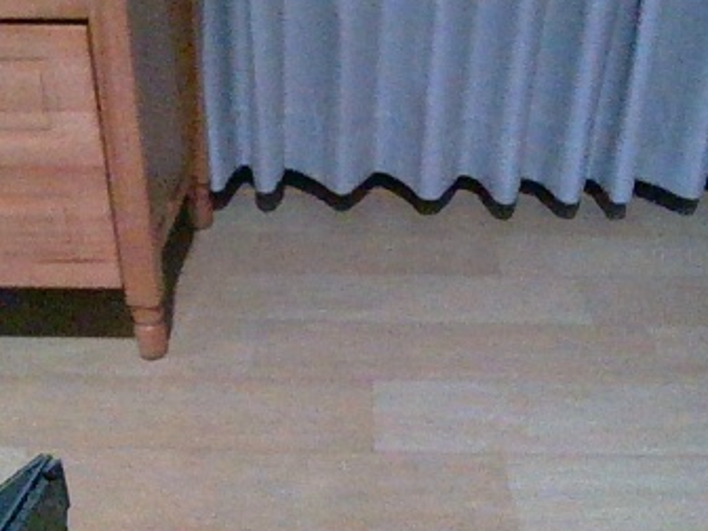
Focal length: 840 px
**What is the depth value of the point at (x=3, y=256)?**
~0.876 metres

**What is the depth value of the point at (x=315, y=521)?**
~0.812 metres

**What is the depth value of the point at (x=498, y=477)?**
~0.872 metres

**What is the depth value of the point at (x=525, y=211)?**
~1.405 metres

